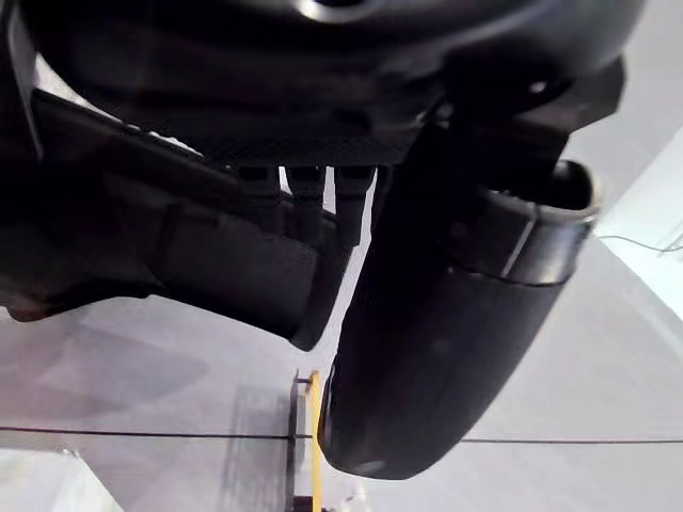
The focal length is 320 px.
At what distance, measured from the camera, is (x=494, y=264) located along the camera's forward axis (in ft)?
0.160

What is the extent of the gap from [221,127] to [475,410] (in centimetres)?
7.7

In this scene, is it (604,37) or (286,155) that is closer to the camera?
(604,37)

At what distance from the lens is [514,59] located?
4.4 centimetres

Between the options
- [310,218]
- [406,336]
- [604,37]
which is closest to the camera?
[604,37]

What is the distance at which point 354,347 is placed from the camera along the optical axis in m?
0.074

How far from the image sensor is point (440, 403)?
0.069 meters

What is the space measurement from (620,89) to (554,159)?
0.046 ft

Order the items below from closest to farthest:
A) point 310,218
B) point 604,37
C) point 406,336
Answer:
1. point 604,37
2. point 406,336
3. point 310,218

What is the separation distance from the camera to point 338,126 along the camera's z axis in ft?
0.205

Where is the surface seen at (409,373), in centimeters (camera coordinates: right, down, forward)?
(1.1, 2.1, 6.6)

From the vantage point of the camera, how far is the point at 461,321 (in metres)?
0.056

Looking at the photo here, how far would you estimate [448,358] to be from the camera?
0.061m

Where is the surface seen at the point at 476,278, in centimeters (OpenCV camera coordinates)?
(1.9, 0.1, 5.1)

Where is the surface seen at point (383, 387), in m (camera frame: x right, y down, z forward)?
(0.006, 0.025, 0.071)

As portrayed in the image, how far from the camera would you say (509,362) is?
62 millimetres

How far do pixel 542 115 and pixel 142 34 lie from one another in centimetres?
5.9

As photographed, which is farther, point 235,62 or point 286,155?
point 286,155

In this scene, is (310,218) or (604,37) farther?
(310,218)

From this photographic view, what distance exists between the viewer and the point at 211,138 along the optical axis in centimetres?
6.8

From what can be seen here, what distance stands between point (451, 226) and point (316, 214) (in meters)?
0.113

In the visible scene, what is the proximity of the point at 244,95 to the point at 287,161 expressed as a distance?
0.81 inches

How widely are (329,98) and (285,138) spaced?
0.014 metres
